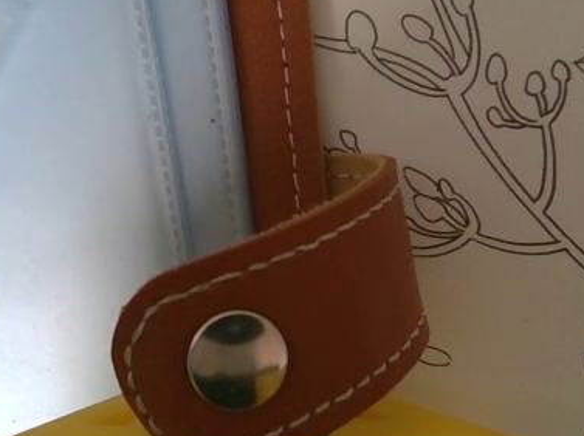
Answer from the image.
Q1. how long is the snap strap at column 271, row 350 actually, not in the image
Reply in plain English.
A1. At its longest, the snap strap at column 271, row 350 measures roughly 3.7cm.

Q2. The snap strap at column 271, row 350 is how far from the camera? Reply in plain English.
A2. From the look of it, the snap strap at column 271, row 350 is 6.0cm from the camera.

